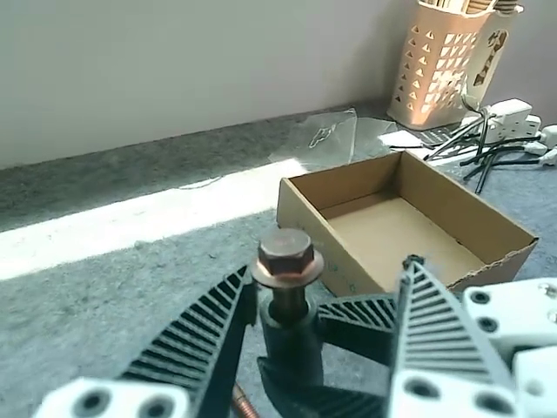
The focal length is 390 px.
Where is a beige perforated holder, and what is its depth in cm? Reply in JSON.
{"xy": [441, 38], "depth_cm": 49.4}
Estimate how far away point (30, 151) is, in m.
0.418
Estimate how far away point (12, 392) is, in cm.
23.4
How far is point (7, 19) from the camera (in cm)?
34.5
